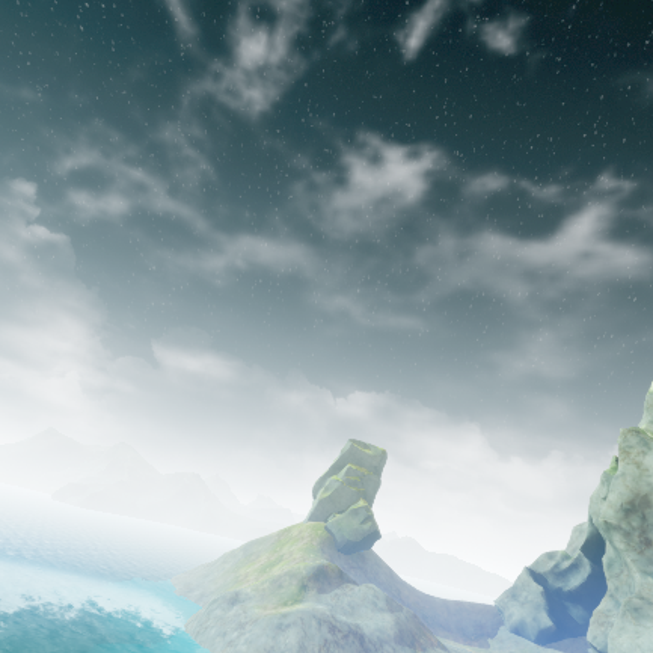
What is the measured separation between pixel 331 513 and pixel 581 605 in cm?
3177

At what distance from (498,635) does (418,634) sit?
20292mm

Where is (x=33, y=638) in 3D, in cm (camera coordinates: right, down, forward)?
(-3453, 3689, 5207)

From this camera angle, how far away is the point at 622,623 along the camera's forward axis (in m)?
40.5

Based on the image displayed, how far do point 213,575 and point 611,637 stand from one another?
47002 mm

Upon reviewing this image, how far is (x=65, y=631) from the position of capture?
5258 centimetres

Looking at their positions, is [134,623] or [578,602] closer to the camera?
[134,623]

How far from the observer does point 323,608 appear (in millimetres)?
41723

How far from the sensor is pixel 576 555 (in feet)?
201

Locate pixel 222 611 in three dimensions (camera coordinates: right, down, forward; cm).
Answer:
(-978, 2636, 4238)

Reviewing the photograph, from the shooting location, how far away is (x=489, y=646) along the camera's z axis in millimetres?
57150

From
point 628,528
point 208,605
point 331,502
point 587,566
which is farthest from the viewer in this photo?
point 331,502

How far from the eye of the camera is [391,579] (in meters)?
64.1

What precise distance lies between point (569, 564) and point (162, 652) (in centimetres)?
4925

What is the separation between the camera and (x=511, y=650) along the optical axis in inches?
2210

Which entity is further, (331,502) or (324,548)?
(331,502)

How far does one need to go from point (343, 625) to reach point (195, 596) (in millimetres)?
27039

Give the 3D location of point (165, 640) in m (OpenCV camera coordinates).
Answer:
(-16.69, 32.22, 46.47)

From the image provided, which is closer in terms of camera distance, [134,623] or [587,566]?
[134,623]

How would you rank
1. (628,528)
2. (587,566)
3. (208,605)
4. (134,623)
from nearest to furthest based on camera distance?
(208,605)
(628,528)
(134,623)
(587,566)

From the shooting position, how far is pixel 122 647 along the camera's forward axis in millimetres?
44604

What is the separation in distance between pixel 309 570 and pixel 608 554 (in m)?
29.1

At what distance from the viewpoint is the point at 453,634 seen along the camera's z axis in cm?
5891
